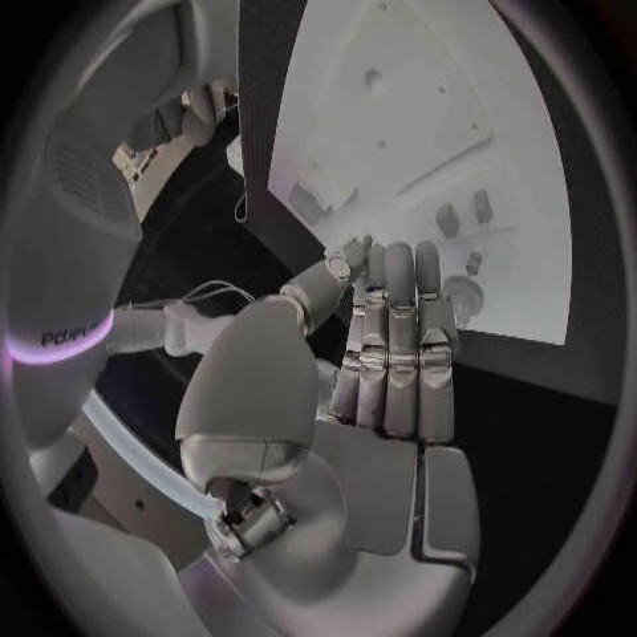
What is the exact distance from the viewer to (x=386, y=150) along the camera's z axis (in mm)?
131

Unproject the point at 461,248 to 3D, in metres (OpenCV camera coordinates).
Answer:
(0.153, -0.062, 0.155)

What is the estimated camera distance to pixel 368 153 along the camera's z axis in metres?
0.14

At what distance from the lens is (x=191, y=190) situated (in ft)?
3.34

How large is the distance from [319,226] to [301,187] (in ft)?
0.30

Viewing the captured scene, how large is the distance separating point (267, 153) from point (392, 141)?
0.22 meters

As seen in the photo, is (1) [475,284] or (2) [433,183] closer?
(2) [433,183]

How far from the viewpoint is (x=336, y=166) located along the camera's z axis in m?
0.18

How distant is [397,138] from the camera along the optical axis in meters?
0.12

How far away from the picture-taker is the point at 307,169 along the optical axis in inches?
8.44

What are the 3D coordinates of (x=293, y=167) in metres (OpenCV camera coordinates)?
(-0.040, -0.180, 0.228)

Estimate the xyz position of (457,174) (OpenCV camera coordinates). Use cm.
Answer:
(11.3, -9.7, 10.5)

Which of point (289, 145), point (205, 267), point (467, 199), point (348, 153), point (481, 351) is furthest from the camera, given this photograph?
point (205, 267)

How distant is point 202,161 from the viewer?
956 mm

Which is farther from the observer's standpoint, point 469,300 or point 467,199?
point 469,300

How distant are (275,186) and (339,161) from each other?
166 millimetres

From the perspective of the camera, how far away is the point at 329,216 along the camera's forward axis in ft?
0.92

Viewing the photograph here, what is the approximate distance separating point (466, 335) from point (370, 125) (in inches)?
11.96

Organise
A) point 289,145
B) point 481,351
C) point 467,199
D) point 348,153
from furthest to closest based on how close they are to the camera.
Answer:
point 481,351
point 289,145
point 348,153
point 467,199

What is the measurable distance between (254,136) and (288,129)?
9.3 cm

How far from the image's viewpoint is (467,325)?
0.24 m

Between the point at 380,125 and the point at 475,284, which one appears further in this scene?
the point at 475,284

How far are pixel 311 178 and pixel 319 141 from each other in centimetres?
5.6
